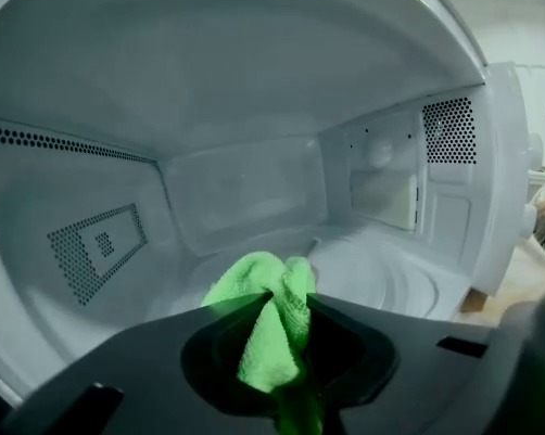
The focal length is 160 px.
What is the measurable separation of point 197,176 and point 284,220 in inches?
6.81

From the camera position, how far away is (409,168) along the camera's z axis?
14.1cm

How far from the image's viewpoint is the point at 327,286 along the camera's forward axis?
0.556 ft

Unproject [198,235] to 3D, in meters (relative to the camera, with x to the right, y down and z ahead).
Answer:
(-0.127, 0.032, 0.268)

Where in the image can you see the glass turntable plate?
[395, 277]

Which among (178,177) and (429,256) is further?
(178,177)

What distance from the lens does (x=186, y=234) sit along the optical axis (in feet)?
0.849

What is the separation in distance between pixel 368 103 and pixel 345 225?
0.640 feet

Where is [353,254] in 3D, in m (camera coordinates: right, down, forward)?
(0.107, 0.050, 0.202)

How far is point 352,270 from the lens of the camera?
18.1 cm

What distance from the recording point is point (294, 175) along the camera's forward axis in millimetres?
295

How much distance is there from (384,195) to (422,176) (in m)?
0.058

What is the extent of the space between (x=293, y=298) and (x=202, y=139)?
227 mm

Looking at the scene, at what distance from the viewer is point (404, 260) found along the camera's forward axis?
15.9 cm

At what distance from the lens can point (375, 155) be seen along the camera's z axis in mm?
181

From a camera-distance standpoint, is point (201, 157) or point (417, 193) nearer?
point (417, 193)

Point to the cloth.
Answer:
(258,281)

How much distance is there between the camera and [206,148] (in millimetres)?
235

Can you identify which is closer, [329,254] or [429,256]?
[429,256]
